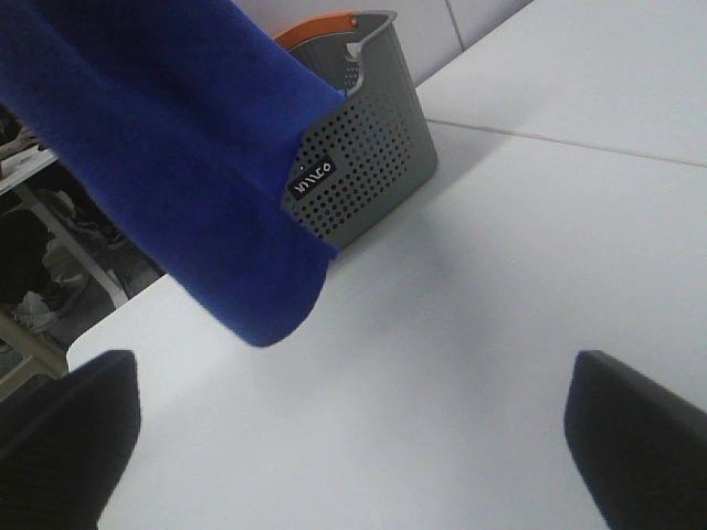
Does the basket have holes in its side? Yes, it does.
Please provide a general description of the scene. A perforated grey basket with a dark label stands on a white tabletop, and a blue piece of fabric extends across the upper left, close to the camera. Two dark, rounded gripper tips are visible at the lower left and lower right edges. A darker, cluttered area lies beyond the table on the left.
More than 90 centimetres between the camera and the grey basket at column 358, row 154? True or false? False
Taking depth into account, what's the distance between the spot at column 78, row 414 and the grey basket at column 358, row 154, in cm? Roughly is fine. Going straight from the spot at column 78, row 414 to the grey basket at column 358, row 154 covers 53 centimetres.
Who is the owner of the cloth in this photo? The photo does not show who owns the cloth.
What's the depth to the spot at column 526, row 283, in cm? Roughly is fine. In this image, the depth of the spot at column 526, row 283 is roughly 47 centimetres.
